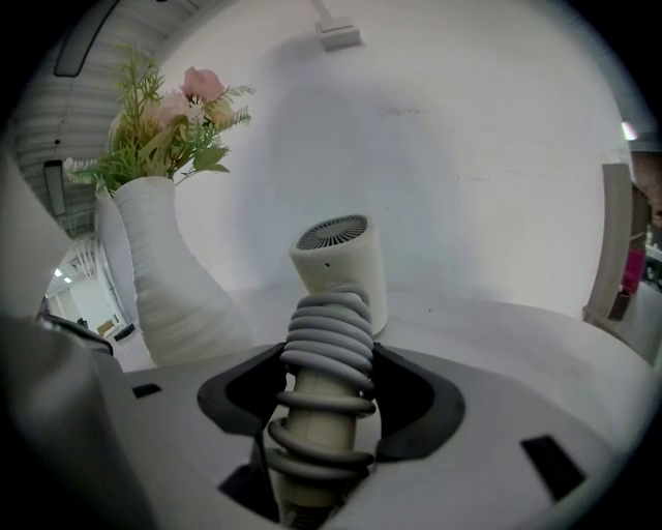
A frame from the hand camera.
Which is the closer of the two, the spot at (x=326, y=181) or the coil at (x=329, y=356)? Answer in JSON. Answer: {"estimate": "coil at (x=329, y=356)"}
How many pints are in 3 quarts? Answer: 6 pints
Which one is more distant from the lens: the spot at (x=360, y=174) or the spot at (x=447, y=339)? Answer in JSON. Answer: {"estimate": "spot at (x=360, y=174)"}
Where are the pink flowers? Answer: They're in the white vase on the left.
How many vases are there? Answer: There is one vase.
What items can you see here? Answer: I can see a white vase with flowers, a white cylindrical device with a vented top, a coiled grey cord around a beige handle, and black gripper jaws on a white table.
